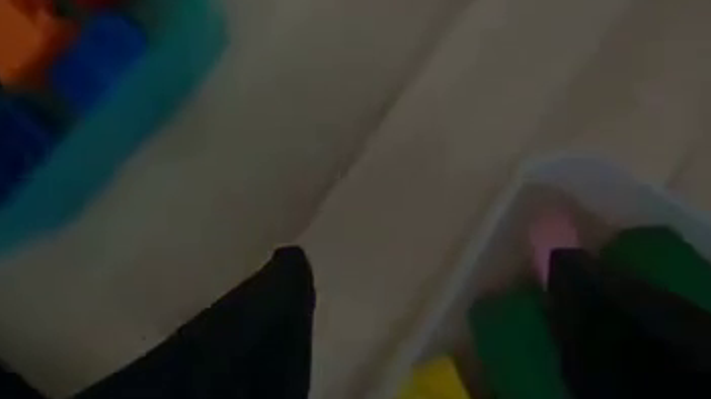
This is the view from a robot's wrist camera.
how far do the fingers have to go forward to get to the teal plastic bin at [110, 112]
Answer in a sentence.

The axial distance from the jaws to the teal plastic bin at [110, 112] is 110 mm.

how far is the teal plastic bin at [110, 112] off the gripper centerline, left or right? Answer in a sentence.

Laterally, the teal plastic bin at [110, 112] lies away from the gripper tips by 98 mm to the left.

